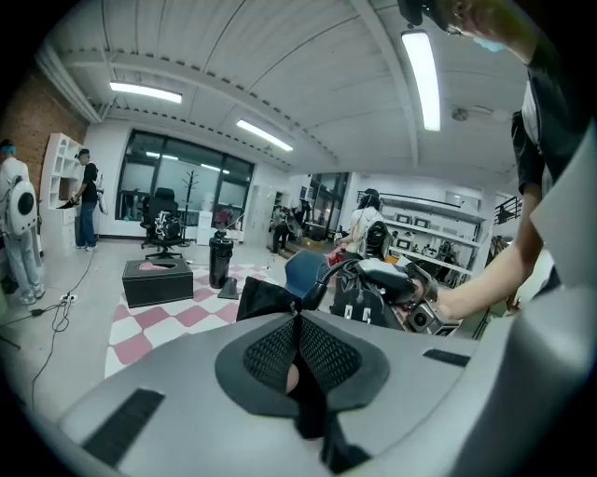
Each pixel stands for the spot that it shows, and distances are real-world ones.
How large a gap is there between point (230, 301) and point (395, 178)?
5.02 meters

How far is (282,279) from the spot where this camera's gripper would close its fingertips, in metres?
2.51

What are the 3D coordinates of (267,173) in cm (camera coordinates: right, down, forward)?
(-89.1, -203.8, 401.9)

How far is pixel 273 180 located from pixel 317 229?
2.21 metres

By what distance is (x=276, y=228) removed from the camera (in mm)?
3994

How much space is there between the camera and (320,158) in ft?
10.81

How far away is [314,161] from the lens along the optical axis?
3.52 meters

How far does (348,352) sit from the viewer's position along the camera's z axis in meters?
0.06

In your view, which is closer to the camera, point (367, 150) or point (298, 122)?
point (298, 122)

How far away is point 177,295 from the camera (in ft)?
1.12

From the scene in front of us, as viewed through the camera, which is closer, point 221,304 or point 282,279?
point 221,304

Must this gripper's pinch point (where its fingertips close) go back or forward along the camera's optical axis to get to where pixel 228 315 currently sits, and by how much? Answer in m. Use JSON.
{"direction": "forward", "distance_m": 0.256}

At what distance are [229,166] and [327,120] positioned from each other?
2846 mm

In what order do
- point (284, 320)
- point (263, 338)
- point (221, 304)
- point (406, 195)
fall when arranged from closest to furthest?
1. point (263, 338)
2. point (284, 320)
3. point (221, 304)
4. point (406, 195)

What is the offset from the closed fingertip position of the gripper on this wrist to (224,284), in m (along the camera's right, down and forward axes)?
(-0.269, 0.108, 0.355)

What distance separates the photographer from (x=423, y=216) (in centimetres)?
196.3

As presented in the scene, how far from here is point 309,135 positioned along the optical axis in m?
2.58

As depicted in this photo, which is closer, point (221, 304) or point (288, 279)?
point (221, 304)

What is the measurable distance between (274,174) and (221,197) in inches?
69.73

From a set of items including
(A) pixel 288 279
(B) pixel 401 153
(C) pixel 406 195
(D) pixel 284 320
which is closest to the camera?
(D) pixel 284 320

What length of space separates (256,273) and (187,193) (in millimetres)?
3557

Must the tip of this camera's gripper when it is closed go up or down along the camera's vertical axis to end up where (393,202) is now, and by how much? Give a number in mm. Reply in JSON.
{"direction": "up", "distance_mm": 769}

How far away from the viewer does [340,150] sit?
286.2cm

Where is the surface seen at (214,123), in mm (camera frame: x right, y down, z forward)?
(-1843, -2627, 2343)

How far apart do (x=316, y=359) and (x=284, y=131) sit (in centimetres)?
333.2

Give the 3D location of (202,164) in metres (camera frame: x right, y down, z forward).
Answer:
(-2.434, -1.982, 3.013)

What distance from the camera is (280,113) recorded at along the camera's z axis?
2.01 metres
